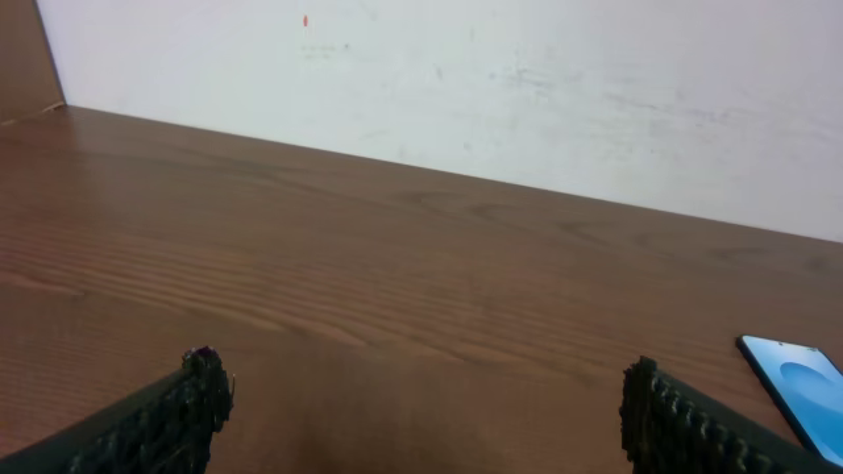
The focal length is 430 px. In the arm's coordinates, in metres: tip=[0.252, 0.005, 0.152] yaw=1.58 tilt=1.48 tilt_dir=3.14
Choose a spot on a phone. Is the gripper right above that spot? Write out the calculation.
Phone: at (800, 375)
Spot straight below the gripper: below the picture
Error right in the picture ≈ 0.345 m
Error up in the picture ≈ 0.180 m
Picture right, in the arm's axes = (cos(yaw), sin(yaw)) = (cos(1.58), sin(1.58)) = (-0.009, 1.000)
Picture up, in the arm's axes = (-sin(yaw), cos(yaw)) = (-1.000, -0.009)
Move = error right × picture right + error up × picture up = 0.345 × (-0.009, 1.000) + 0.180 × (-1.000, -0.009) = (-0.183, 0.343) m
Goal = tip + move = (0.252, 0.005) + (-0.183, 0.343) = (0.069, 0.348) m
Distance to move = √((-0.183)² + 0.343²) = 0.389 m
Lined up (within 0.02 m)? 0.389 ≥ 0.02, so no
